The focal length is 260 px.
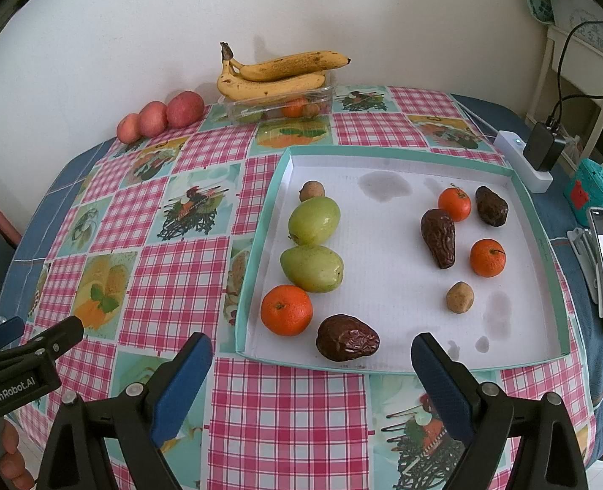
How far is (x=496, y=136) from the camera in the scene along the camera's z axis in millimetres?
339

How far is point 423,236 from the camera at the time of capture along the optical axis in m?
0.224

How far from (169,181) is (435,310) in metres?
0.380

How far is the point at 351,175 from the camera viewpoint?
0.294 metres

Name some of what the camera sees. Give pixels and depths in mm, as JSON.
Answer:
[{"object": "wrinkled dark fruit", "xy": [347, 344], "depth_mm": 168}]

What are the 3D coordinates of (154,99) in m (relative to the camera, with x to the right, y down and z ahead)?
(-0.355, -0.358, 0.480)

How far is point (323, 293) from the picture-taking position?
219mm

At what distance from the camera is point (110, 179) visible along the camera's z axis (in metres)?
0.392

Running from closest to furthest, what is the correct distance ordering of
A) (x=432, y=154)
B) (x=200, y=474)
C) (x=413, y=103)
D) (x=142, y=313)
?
(x=200, y=474) < (x=142, y=313) < (x=432, y=154) < (x=413, y=103)

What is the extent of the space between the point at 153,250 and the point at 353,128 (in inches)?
12.61

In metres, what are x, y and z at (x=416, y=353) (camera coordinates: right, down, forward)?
(0.050, 0.047, 0.097)

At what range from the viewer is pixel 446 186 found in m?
0.272

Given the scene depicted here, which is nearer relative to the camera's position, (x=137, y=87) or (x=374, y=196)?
(x=374, y=196)

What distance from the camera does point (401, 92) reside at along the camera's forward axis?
430 mm

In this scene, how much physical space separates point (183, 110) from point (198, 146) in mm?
124

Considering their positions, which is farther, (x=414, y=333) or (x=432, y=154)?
(x=432, y=154)

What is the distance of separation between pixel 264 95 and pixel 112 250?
31.5 centimetres

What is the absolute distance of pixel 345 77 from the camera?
0.455 metres
